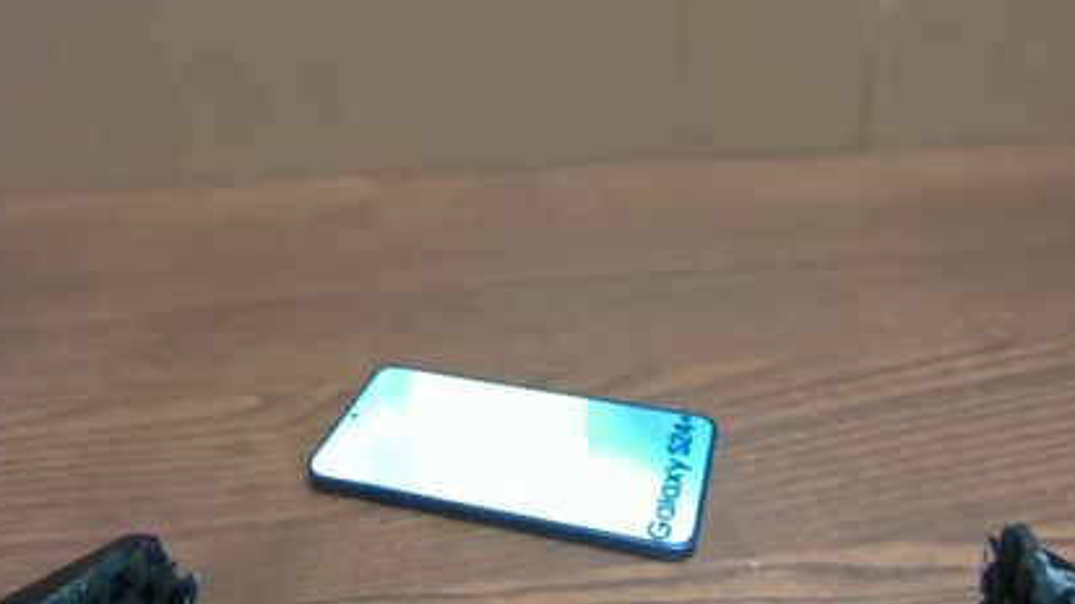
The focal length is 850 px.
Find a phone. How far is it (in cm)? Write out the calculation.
Location: (573, 467)
Opposite edges: (334, 427), (707, 489)
Apparent size = √((707 − 334)² + (489 − 427)²) = 378 px
Real size ≈ 15.8 cm
Depth = focal length × real size / apparent size = 850 × 15.8 / 378 = 35.5 cm
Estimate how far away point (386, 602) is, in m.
0.295
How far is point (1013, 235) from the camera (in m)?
0.527
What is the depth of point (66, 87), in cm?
56.1
